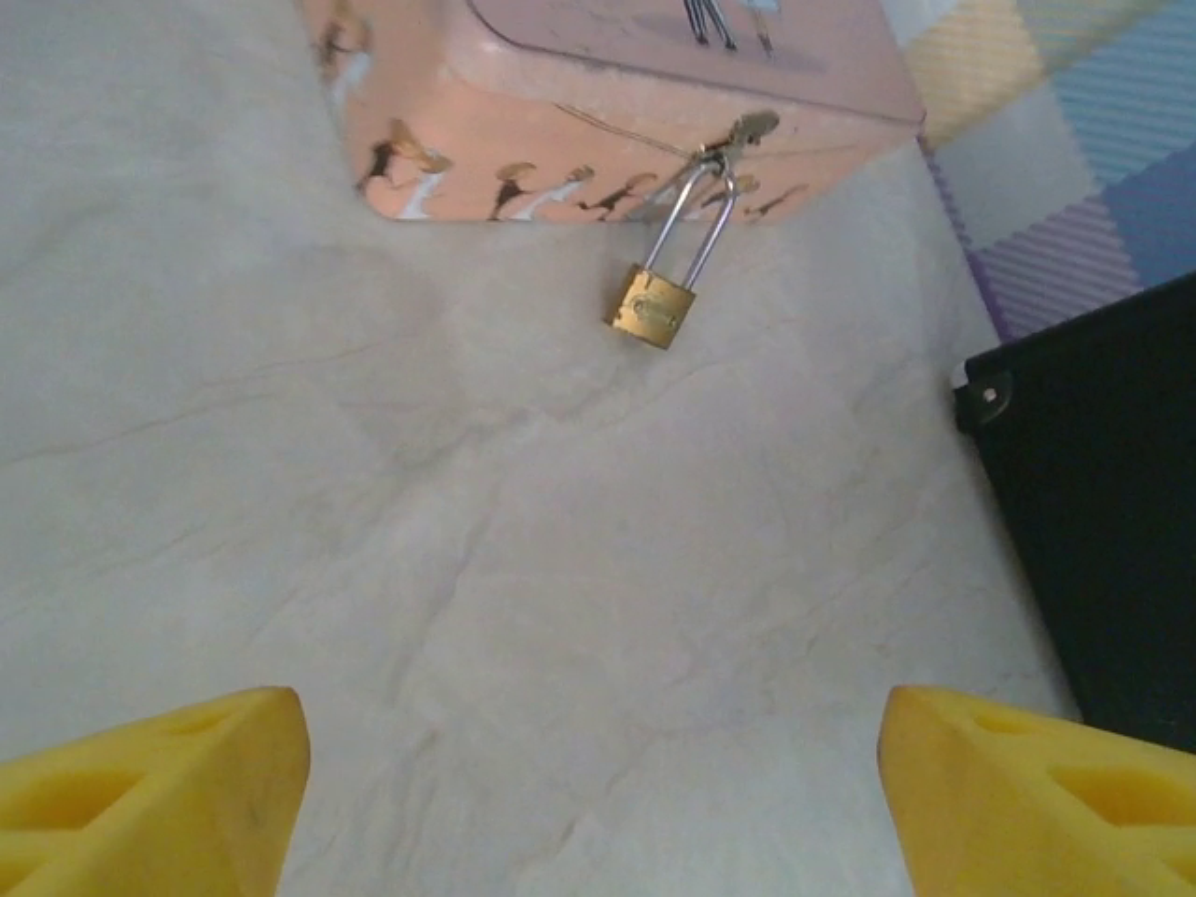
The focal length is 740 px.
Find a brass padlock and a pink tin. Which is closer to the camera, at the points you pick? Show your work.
Brass padlock: at (654, 307), depth ≈ 29.1 cm
Pink tin: at (483, 111), depth ≈ 20.6 cm
Comparison: 20.6 < 29.1
Closer to the camera: pink tin
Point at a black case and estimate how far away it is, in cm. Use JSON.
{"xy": [1077, 412], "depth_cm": 38.3}
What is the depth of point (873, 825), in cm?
30.4
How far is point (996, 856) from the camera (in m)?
0.07
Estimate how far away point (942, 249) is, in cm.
50.8
